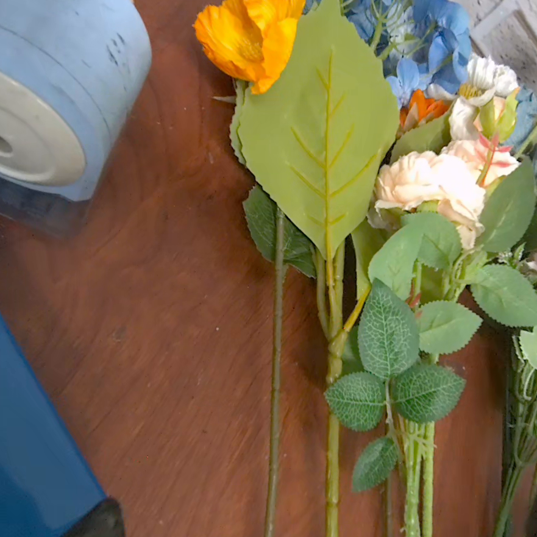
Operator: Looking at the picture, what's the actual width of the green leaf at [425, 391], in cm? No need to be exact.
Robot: 3 cm
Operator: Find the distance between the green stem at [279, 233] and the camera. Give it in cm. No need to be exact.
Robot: 23 cm
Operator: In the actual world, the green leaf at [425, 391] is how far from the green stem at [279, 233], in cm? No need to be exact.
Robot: 12 cm
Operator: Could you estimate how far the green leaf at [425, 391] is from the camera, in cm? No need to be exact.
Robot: 23 cm
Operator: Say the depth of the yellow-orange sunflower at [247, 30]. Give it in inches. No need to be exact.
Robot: 8 in
